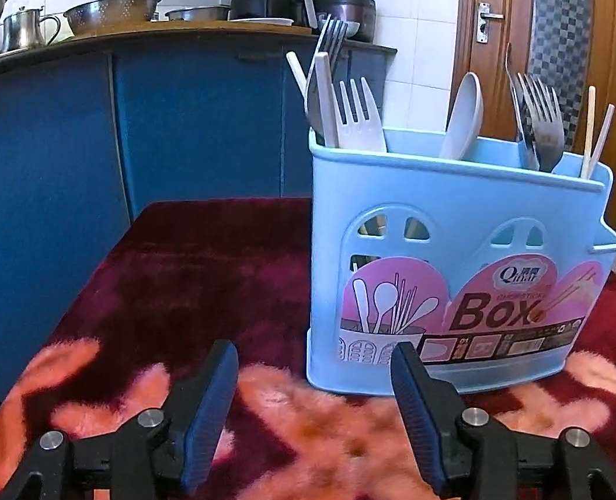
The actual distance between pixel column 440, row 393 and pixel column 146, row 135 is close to 60 centimetres.
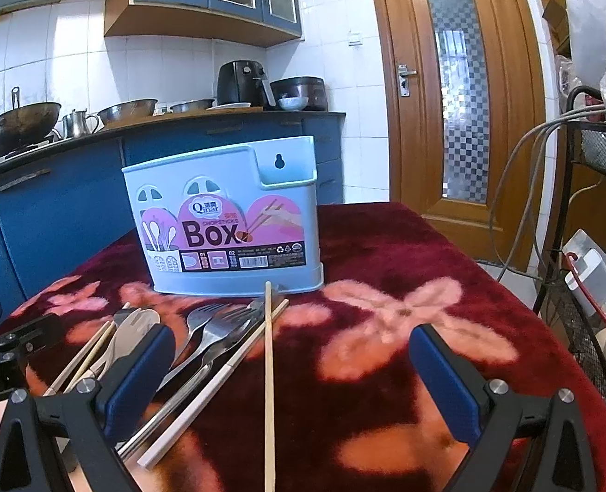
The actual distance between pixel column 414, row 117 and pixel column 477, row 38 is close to 59 centimetres.
